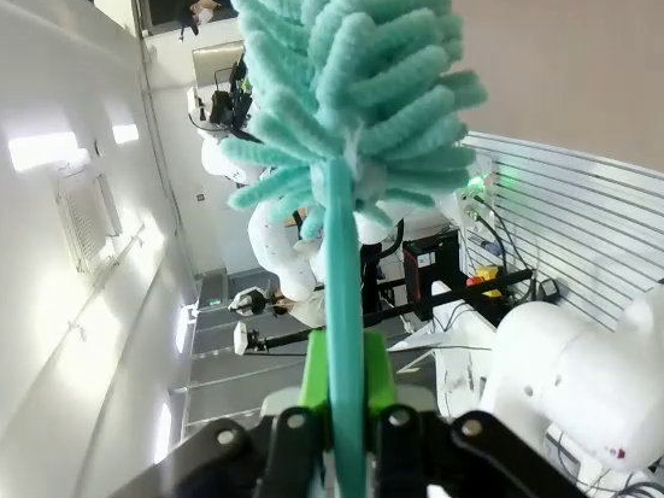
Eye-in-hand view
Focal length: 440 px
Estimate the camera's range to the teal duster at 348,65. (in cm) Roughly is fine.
12 centimeters.
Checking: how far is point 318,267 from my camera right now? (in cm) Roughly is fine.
126 centimeters.
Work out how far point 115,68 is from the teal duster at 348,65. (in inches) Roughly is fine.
204 inches.
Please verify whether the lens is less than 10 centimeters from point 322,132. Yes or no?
No.
